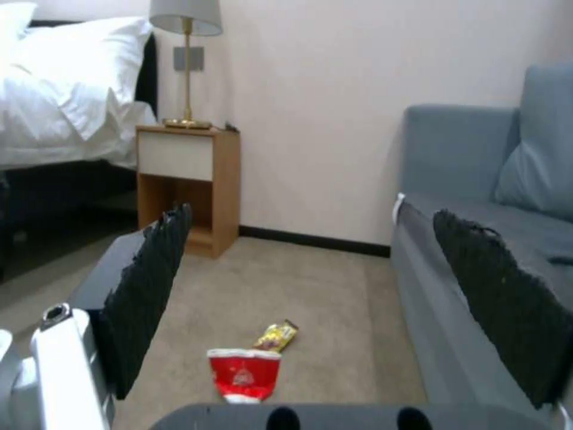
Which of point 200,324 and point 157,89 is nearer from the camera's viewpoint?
point 200,324

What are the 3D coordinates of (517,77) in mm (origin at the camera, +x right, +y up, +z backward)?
(1023, 466, -1276)

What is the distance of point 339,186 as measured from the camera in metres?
1.516

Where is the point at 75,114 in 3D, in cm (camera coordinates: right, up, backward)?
(-76.1, 27.6, -103.6)

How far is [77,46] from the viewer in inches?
55.02

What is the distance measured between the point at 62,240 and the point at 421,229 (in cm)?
157.7

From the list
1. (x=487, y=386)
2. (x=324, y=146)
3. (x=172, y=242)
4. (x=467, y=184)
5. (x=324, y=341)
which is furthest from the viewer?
(x=324, y=146)

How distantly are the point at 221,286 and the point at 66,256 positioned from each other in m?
0.708

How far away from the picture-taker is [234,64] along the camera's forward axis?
1.550 m

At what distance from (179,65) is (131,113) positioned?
38.2 cm

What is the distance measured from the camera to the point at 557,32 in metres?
1.221

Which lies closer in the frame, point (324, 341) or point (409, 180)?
point (324, 341)

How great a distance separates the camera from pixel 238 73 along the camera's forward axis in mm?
1554

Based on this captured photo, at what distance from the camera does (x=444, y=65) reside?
1.334m

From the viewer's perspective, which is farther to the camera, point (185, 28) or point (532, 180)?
point (185, 28)

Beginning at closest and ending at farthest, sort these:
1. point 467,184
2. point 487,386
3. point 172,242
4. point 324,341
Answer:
point 172,242
point 487,386
point 324,341
point 467,184

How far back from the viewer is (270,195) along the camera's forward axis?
5.242ft

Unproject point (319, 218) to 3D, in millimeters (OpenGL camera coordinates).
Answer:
(173, -5, -1558)

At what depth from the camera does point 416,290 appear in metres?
0.777

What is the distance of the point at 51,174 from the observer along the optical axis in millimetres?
1043

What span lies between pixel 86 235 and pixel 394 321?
1.492 meters

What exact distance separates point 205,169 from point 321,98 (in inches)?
25.28

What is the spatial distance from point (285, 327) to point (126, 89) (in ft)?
3.890
